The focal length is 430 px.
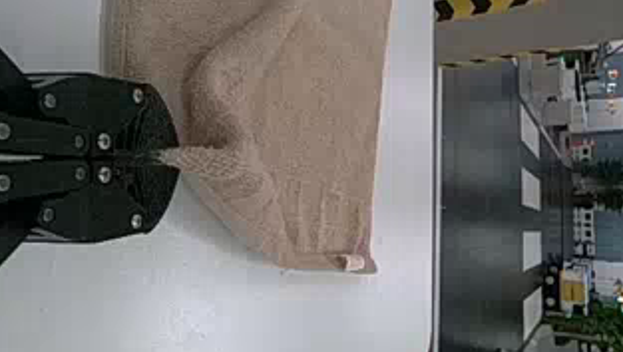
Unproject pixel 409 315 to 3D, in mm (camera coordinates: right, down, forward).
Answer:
(115, 164, 514)

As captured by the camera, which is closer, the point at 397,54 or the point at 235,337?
the point at 235,337

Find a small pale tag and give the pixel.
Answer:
[353,263]

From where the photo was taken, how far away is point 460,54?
9.056 ft

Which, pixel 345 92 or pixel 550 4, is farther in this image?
pixel 550 4

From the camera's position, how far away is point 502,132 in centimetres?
509.8

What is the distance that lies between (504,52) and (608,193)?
506.97 inches

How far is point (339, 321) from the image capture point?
0.393m

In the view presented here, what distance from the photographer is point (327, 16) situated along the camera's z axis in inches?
14.92

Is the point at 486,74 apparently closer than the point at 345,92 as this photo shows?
No

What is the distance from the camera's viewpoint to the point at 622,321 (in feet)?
23.810

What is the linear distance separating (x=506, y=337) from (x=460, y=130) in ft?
9.235

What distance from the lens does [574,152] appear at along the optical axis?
42.404 ft

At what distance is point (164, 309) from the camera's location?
248 mm

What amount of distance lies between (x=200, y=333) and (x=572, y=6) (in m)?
2.448

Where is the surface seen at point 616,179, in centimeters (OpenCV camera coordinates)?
(920.4, 12.4, 1269.7)

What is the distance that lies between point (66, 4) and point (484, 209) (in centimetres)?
450.1

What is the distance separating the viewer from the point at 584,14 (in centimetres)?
212.5
